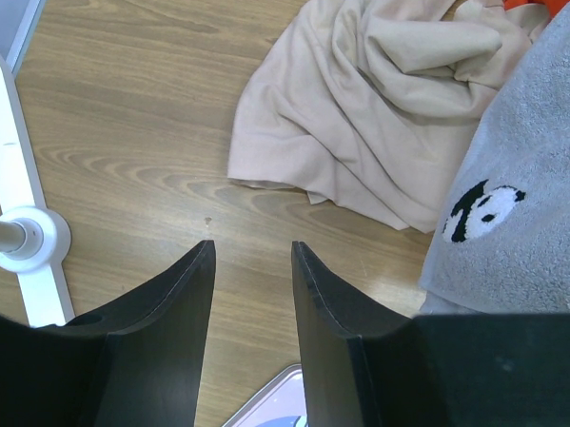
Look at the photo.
If this photo were cut into a left photo and a right photo, which one, right or left, would the grey panda cloth located at (499, 253) mostly fit into?
[A] left
[B] right
B
Does dragging the grey panda cloth located at (499, 253) rightward take it away from the middle of the image?
[A] no
[B] yes
B
